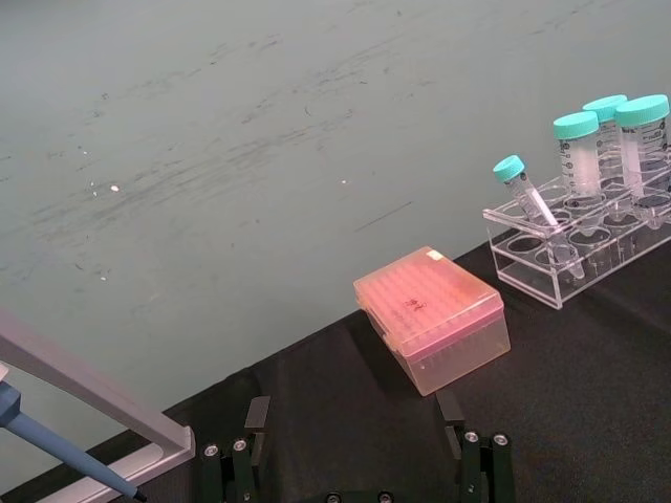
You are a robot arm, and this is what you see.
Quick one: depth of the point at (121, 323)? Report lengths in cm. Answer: 63.9
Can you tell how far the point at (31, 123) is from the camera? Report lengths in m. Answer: 0.533
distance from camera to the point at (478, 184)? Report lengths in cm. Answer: 75.8
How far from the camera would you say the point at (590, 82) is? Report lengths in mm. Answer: 769
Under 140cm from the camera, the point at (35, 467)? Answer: yes
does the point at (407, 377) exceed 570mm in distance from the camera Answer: no
